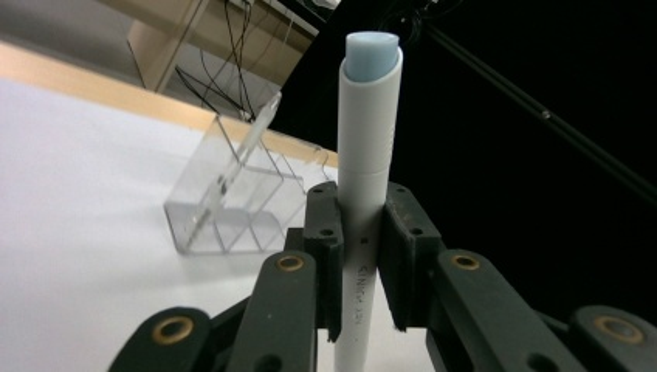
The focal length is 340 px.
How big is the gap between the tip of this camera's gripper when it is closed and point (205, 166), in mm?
180

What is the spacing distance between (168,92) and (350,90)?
1.937 meters

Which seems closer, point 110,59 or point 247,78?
point 110,59

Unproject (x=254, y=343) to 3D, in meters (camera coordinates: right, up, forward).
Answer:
(-0.011, -0.023, 0.050)

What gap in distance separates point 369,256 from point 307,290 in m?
0.042

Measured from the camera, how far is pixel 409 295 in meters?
0.081

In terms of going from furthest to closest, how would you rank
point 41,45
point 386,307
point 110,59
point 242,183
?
point 110,59, point 41,45, point 386,307, point 242,183

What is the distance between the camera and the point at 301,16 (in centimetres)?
129.5

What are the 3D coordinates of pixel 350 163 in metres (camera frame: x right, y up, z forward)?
(0.006, 0.006, 0.086)

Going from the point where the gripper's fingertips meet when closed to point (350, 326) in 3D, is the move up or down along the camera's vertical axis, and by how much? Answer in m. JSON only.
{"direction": "down", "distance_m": 0.042}

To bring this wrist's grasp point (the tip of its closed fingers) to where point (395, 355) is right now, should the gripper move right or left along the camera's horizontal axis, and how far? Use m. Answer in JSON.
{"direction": "right", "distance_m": 0.061}

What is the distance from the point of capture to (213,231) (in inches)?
10.53

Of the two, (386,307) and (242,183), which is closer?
(242,183)

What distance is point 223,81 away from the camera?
2152 millimetres

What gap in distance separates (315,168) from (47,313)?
1.388 ft

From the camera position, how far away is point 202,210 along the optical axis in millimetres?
254

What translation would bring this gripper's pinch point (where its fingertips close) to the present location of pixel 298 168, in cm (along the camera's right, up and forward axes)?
(-5.7, 3.6, 41.8)

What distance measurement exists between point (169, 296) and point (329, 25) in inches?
56.69

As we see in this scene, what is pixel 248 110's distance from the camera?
2138 millimetres

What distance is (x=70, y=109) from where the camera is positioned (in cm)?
31.0

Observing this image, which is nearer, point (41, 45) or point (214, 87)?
point (41, 45)

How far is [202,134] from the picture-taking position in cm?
42.1

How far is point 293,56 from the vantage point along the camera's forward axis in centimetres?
185.5

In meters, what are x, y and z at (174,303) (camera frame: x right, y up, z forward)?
(-0.109, -0.083, 0.237)

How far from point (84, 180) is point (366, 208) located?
0.869 feet

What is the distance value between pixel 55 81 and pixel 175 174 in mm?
171

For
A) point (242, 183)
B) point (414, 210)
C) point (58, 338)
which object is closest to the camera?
point (414, 210)
